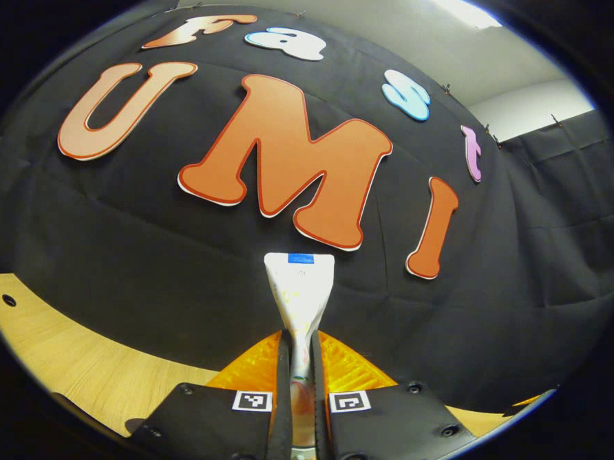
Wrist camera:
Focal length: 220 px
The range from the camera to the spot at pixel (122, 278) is 28.5 cm.
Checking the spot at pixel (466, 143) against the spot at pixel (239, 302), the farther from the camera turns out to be the spot at pixel (466, 143).
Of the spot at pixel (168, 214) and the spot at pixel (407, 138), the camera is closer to the spot at pixel (168, 214).
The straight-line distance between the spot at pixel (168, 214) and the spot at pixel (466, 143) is 99.1 cm.
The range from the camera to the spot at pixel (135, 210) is 28.9 cm.
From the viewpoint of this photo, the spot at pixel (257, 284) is 38.8 cm away.
